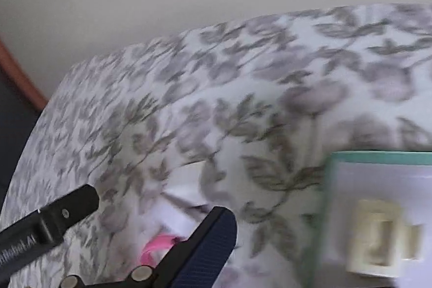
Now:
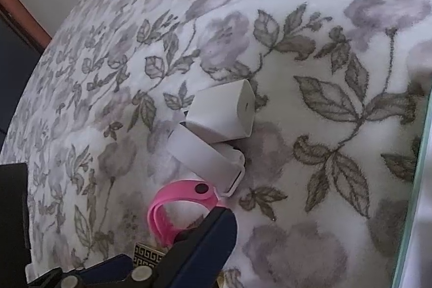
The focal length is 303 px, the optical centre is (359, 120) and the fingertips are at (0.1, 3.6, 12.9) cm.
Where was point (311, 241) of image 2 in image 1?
[255, 279]
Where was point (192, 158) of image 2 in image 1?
[171, 219]
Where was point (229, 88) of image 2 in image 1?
[194, 167]
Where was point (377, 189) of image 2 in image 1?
[301, 240]
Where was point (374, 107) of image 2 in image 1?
[299, 178]
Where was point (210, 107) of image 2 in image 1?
[182, 181]
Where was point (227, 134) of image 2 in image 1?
[195, 202]
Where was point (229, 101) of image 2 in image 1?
[194, 178]
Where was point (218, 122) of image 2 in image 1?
[188, 193]
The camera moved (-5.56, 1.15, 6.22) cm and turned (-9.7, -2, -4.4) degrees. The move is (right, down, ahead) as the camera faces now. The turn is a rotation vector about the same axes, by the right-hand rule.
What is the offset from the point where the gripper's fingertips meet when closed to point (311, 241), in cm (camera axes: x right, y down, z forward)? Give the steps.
Match in image 1: (255, 279)
Lens distortion: too large to triangulate
Estimated depth ≈ 16.9 cm
Right of the camera ≈ -2.8 cm
Down from the camera ≈ 7.2 cm
From the fingertips = (right, down, depth) − fingertips = (-2.8, 7.2, 16.9) − (0.1, 3.6, 12.9) = (-2.9, 3.6, 4.0) cm
Would the fingertips close on that exact spot? no
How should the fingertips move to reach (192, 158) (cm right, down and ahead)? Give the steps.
Match in image 1: (171, 219)
Lens distortion: too large to triangulate
Estimated depth ≈ 15.9 cm
Right of the camera ≈ -9.9 cm
Down from the camera ≈ 2.2 cm
From the fingertips = (right, down, depth) − fingertips = (-9.9, 2.2, 15.9) − (0.1, 3.6, 12.9) = (-10.0, -1.4, 3.0) cm
Would the fingertips close on that exact spot? no
